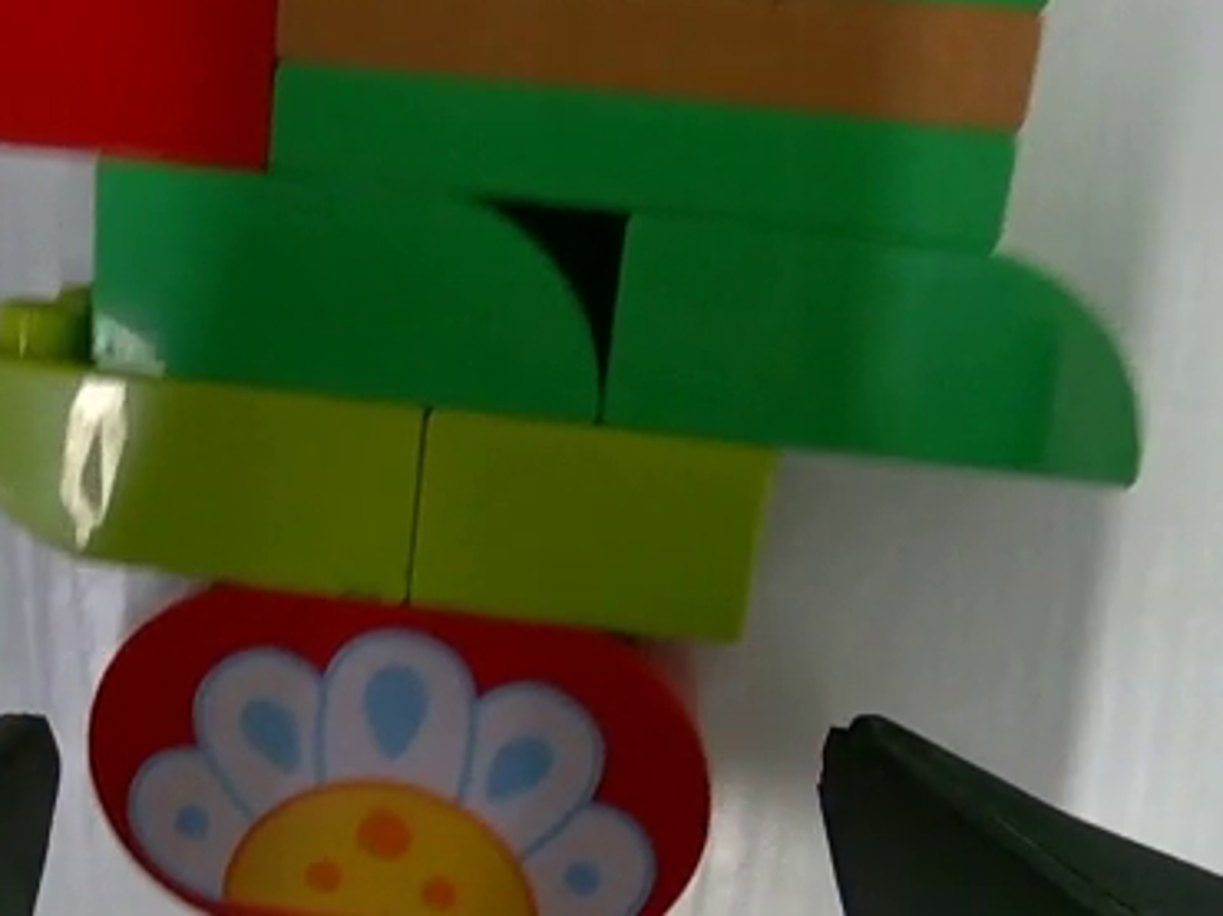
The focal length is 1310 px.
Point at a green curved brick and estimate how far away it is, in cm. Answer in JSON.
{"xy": [775, 338], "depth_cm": 11.2}
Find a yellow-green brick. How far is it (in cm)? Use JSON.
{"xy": [590, 527], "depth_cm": 11.8}
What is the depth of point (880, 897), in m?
0.131
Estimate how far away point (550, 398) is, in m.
0.115
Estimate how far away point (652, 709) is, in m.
0.123
